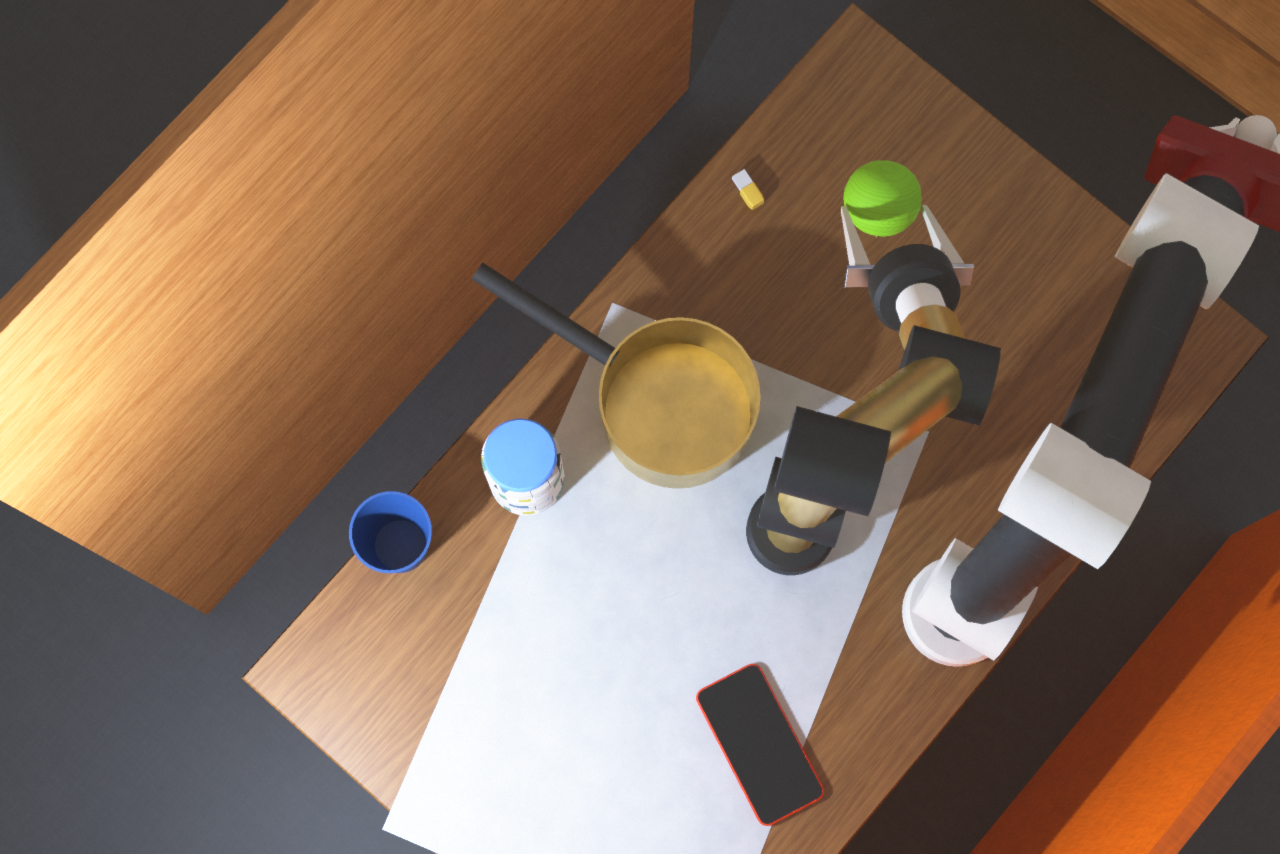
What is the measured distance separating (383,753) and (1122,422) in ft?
2.905

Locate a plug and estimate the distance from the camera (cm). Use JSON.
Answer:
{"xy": [748, 190], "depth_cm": 232.2}

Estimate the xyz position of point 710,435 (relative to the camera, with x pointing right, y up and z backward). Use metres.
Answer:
(0.077, -0.009, -2.278)

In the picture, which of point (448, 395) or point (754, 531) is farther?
point (448, 395)

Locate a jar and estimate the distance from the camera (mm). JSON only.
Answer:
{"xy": [523, 466], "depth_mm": 2126}

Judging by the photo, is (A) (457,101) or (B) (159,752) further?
(B) (159,752)

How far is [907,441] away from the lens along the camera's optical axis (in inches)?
69.24

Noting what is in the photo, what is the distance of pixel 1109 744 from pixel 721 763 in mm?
580

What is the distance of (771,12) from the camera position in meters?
3.128

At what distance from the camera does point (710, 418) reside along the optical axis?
2.282m

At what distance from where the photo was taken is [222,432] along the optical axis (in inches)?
94.76

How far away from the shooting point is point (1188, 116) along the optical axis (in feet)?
10.162

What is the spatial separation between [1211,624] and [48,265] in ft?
4.846

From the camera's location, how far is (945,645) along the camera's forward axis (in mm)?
2203

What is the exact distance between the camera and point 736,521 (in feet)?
7.426

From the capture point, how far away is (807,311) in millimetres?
2311

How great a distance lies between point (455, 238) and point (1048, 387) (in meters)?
0.788

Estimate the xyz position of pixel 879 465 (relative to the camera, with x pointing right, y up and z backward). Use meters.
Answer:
(0.191, -0.031, -1.666)
